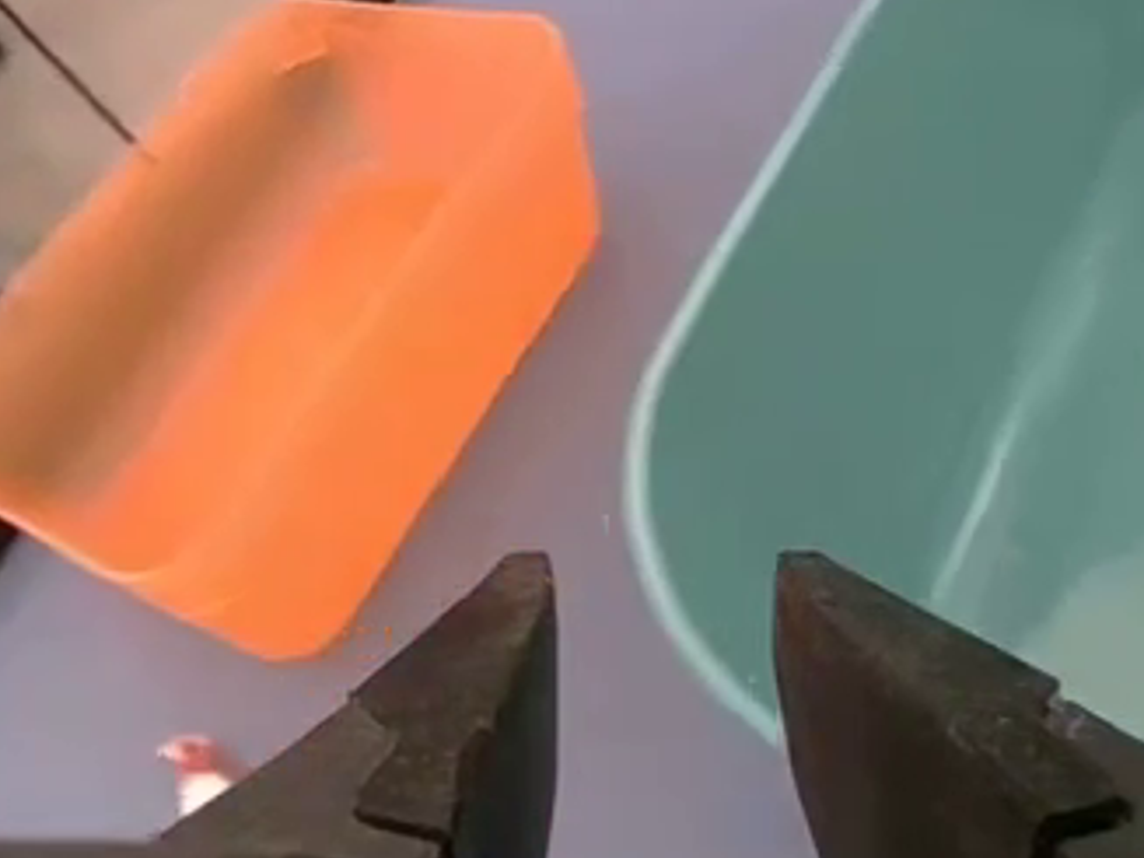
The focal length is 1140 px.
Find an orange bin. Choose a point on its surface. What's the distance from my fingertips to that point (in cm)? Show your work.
Where the fingertips would meet: at (667, 626), depth ≈ 11.0 cm
Orange bin: at (208, 400), depth ≈ 36.1 cm
Forward = object depth - fingertip depth = 36.1 - 11.0 = 25.1 cm
Right of the fingertips ≈ -12.3 cm
Down from the fingertips ≈ -2.8 cm
Straight-line distance = √(forward² + right² + down²) = √(25.1² + (-12.3)² + (-2.8)²) = 28.1 cm
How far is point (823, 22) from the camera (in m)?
0.38
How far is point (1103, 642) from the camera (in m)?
0.23
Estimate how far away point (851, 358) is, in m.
0.20
